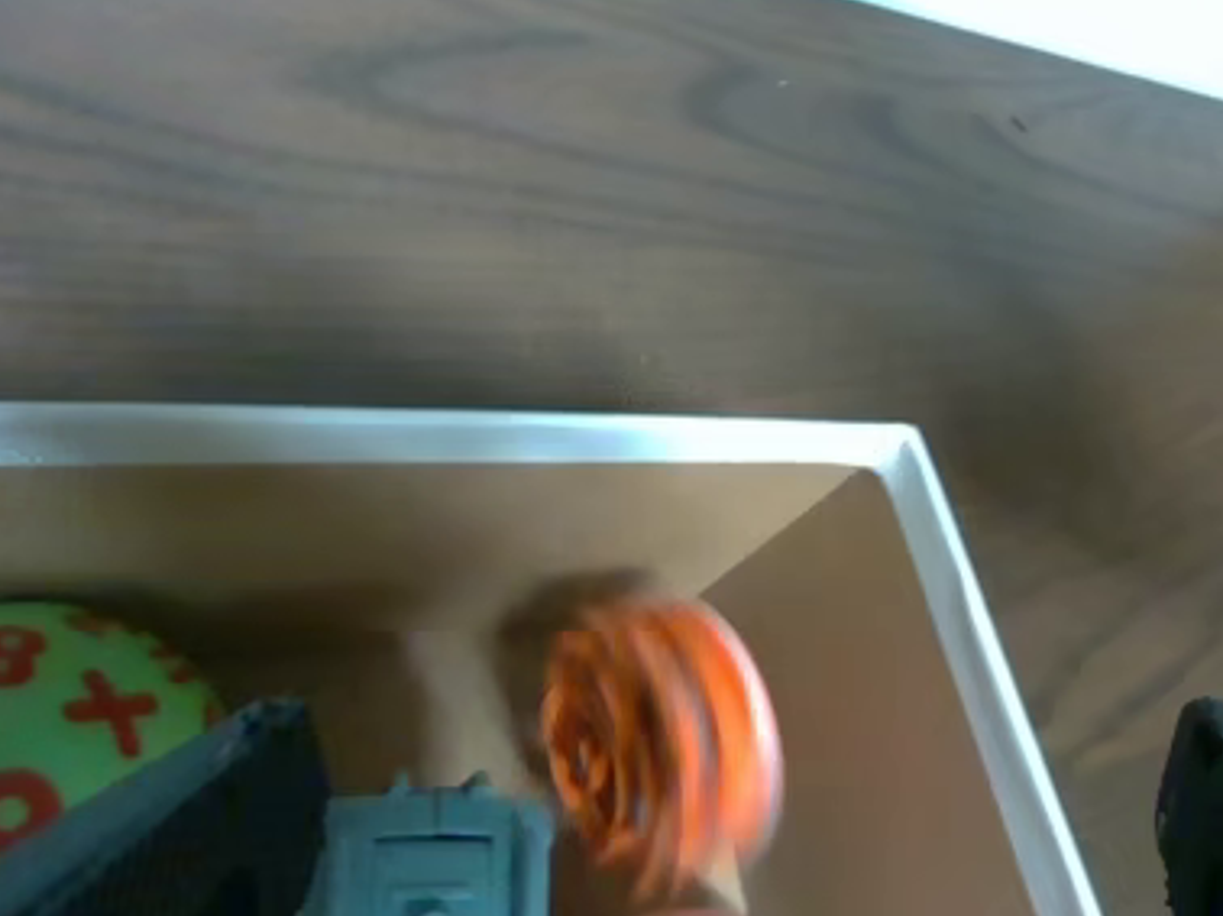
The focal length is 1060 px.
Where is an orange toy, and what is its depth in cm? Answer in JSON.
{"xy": [664, 752], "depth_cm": 20.1}
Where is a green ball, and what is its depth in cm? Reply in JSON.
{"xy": [1, 707], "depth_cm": 14.0}
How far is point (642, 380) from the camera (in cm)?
31.6
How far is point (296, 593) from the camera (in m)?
0.200
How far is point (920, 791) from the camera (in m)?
0.197
